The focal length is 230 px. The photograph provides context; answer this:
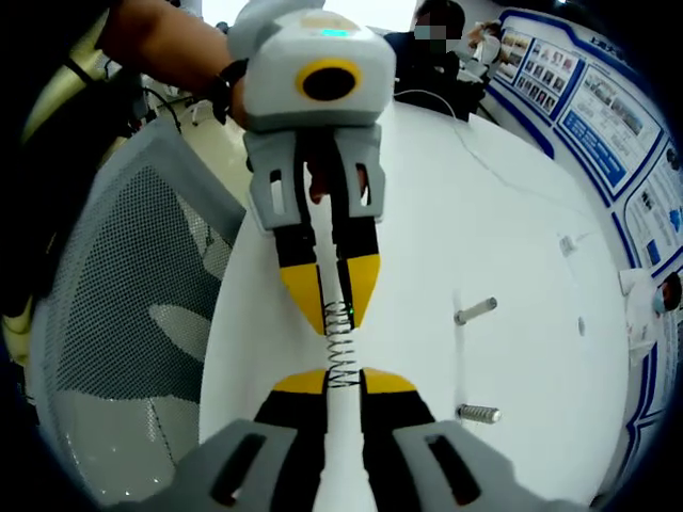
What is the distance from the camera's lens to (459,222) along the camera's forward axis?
29.0 centimetres

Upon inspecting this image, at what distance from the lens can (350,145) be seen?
0.408 ft

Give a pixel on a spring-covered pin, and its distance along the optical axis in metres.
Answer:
(477, 414), 0.149 metres

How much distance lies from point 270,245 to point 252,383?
5.78 inches

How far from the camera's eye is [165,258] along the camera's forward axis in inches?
7.27

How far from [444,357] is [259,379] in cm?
18.5

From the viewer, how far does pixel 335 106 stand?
93 millimetres

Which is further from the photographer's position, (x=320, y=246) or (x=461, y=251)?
(x=461, y=251)

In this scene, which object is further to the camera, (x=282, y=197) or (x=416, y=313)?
(x=416, y=313)

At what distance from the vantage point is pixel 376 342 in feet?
0.676

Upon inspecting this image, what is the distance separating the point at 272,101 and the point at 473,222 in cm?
31.3

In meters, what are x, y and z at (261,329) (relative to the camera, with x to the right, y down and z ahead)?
(-0.080, 0.063, 0.199)

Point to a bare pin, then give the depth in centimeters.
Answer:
(475, 310), 19.3 centimeters

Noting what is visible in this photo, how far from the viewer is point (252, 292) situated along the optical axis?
21.4 cm

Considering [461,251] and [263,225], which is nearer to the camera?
[263,225]

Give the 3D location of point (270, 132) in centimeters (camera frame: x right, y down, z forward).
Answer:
(-4.4, -7.6, 11.0)

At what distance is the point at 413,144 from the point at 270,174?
354 mm

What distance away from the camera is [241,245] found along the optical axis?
236 millimetres

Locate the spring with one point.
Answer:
(337, 349)

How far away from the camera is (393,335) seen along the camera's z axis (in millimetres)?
211
